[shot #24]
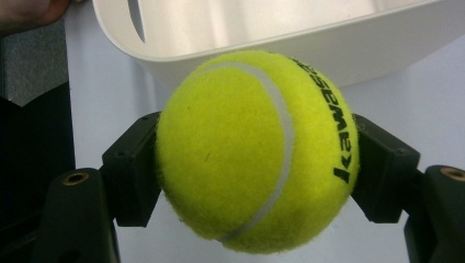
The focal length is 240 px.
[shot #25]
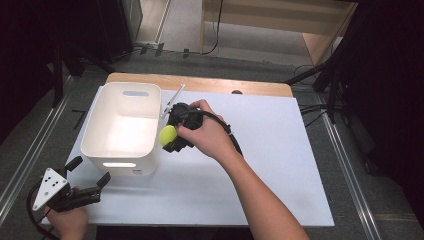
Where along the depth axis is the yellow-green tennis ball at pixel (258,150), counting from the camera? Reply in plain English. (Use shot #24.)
Roughly 2.6 in from the viewpoint.
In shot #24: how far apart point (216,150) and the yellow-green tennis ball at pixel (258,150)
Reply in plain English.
roughly 0.5 in
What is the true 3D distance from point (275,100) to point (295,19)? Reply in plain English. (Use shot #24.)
Roughly 9.0 in.
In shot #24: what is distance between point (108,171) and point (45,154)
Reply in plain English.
Roughly 14.5 in in a straight line.
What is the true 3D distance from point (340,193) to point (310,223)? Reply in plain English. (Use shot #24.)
Just about 0.5 in.
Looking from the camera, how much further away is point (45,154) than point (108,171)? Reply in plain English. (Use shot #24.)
Point (45,154) is 11.0 in farther back.
